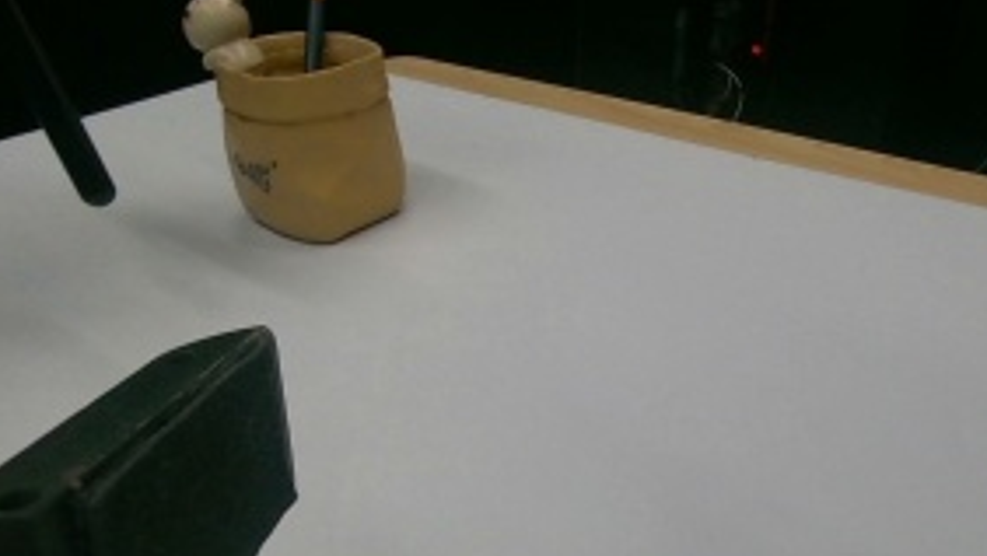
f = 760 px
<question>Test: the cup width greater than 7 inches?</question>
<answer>No.</answer>
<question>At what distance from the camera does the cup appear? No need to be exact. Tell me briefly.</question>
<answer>13 inches.</answer>
